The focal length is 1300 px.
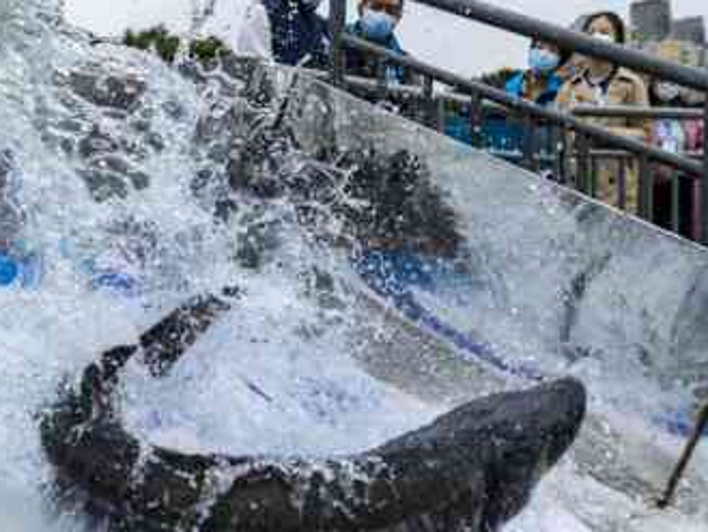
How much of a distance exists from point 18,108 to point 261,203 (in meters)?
0.94

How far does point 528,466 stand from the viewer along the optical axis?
3231 millimetres

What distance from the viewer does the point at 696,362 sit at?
3734 millimetres

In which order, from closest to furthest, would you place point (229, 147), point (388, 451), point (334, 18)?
point (388, 451), point (229, 147), point (334, 18)

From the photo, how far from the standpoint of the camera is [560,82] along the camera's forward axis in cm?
623

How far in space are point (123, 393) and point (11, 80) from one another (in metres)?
1.68

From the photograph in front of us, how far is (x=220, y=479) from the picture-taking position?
9.18ft

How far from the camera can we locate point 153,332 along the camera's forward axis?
3.51 meters

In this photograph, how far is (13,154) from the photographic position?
14.1 ft

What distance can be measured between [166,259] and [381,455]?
1.19 meters

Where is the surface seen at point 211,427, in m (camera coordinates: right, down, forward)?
(-0.38, 0.43, 3.46)

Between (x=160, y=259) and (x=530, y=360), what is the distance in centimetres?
117

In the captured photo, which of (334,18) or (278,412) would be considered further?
(334,18)

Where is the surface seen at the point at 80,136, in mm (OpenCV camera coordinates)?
(-915, -432, 4311)

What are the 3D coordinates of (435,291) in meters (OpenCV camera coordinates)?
(0.26, 0.08, 4.15)

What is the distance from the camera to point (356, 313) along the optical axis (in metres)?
4.11

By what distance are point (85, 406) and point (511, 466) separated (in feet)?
3.40

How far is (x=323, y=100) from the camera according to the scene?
178 inches

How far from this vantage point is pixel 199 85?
4.55m

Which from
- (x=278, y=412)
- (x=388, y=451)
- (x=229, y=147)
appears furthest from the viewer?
(x=229, y=147)

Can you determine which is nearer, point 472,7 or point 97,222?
point 97,222

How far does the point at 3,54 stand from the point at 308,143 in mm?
1177
